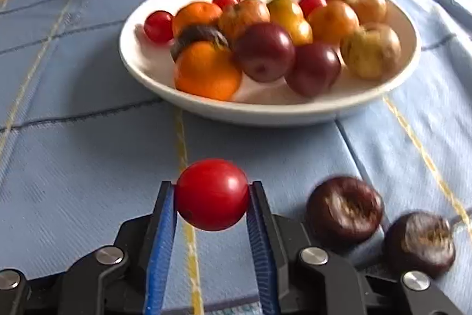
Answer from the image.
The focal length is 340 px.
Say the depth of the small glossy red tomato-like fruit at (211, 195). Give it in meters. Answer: 0.109 meters.
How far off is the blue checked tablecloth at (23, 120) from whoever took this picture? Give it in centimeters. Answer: 26.9 centimeters.
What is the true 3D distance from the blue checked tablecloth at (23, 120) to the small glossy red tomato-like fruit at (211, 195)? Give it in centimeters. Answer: 23.1 centimeters.
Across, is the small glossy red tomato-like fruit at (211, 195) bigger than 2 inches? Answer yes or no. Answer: No.
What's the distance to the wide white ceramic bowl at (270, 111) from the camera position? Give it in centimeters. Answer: 18.4 centimeters.
